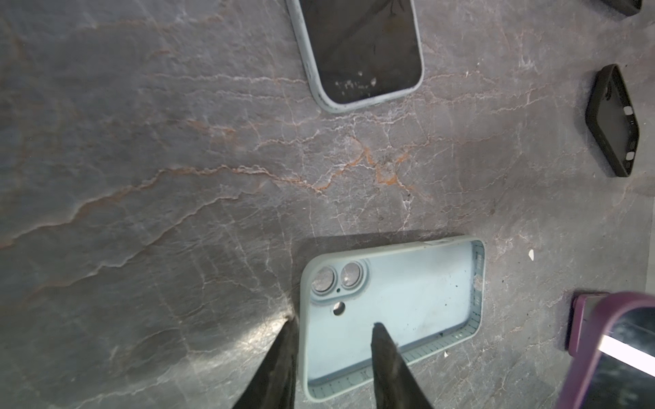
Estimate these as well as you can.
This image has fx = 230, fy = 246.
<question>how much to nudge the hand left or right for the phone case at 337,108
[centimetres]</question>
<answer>0.3 centimetres to the right</answer>
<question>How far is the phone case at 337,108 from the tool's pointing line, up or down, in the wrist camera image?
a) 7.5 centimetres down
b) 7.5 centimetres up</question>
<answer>b</answer>
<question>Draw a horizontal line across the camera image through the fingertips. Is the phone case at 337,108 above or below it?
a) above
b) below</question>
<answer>a</answer>
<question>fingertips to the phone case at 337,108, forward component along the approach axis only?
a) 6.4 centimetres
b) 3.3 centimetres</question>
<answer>a</answer>
